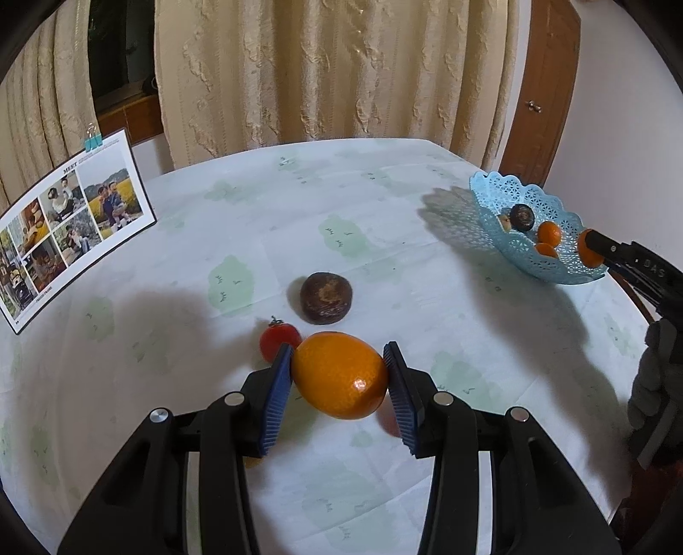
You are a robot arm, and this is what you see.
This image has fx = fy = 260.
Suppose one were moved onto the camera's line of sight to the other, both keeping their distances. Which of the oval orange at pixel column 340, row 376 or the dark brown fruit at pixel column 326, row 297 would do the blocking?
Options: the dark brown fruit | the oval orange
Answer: the oval orange
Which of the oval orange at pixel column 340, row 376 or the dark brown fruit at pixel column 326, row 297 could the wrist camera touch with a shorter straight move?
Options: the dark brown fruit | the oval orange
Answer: the oval orange
